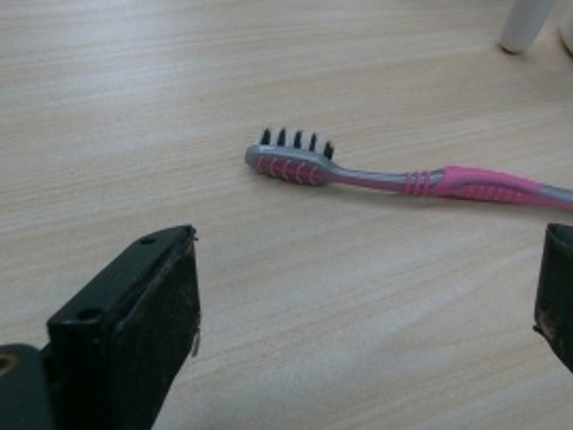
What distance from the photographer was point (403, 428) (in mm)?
121

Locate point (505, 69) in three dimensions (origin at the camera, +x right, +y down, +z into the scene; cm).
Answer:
(11.0, -7.3, 22.2)

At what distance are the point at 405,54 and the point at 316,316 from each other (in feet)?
0.480

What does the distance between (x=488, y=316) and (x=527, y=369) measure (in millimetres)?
19

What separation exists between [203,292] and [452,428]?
0.264ft

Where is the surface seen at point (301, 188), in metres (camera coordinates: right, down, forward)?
(0.006, -0.010, 0.167)

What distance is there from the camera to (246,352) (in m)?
0.131

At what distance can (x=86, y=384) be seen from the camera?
0.067 m

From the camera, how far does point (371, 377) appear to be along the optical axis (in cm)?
12.8

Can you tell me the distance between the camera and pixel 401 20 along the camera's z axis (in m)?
0.241

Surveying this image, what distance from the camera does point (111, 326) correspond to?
67mm

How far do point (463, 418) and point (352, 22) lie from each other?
7.56 inches

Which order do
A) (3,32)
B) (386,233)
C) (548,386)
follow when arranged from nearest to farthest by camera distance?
(548,386), (386,233), (3,32)

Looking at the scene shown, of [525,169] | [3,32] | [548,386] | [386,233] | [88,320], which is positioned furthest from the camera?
[3,32]

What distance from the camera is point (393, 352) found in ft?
0.436

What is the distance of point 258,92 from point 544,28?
0.175 m

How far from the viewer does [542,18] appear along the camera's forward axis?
0.696 feet

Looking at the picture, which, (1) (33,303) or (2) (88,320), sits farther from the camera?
(1) (33,303)

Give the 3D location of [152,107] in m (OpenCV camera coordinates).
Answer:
(-0.052, -0.042, 0.187)

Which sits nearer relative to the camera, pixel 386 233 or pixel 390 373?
pixel 390 373

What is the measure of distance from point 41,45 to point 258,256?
0.136 m

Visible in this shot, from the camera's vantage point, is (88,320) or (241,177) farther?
(241,177)

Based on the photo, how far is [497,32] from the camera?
0.793 ft
